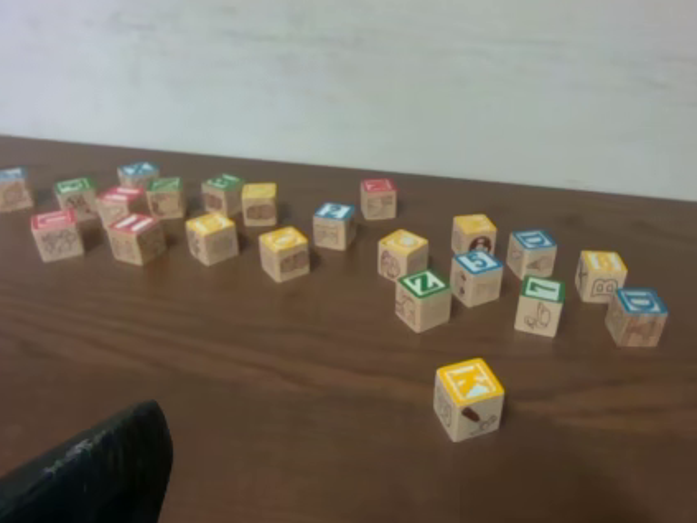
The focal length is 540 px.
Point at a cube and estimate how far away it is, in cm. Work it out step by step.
Pixel: (468, 388)
Edge pixels: (459, 364), (478, 434)
Size in pixels = sqrt((478 - 459)^2 + (434 - 364)^2) = 73 px
Physical size: about 4.0 cm
Distance = focal length * physical size / size in pixels = 540 * 4.0 / 73 = 29.6 cm
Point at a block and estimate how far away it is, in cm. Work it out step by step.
Pixel: (636, 315)
Edge pixels: (607, 315), (666, 319)
Size in pixels = sqrt((666 - 607)^2 + (319 - 315)^2) = 59 px
Physical size: about 4.0 cm
Distance = focal length * physical size / size in pixels = 540 * 4.0 / 59 = 36.6 cm
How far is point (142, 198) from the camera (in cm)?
48.0
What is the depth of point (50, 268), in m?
0.424
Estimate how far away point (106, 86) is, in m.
0.620
